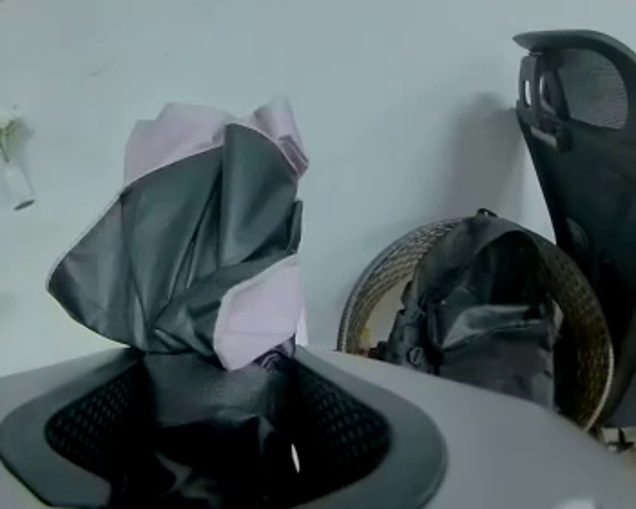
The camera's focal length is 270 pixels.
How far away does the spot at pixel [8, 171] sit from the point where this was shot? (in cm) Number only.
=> 38.8
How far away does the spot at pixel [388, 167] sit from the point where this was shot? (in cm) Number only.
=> 64.5
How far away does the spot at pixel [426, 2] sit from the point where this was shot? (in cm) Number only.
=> 44.5
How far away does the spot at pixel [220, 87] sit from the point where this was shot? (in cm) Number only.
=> 47.5
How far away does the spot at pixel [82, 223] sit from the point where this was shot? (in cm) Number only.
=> 37.3
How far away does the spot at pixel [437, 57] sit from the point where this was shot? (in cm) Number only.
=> 51.5
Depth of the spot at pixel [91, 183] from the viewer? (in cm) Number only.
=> 52.8
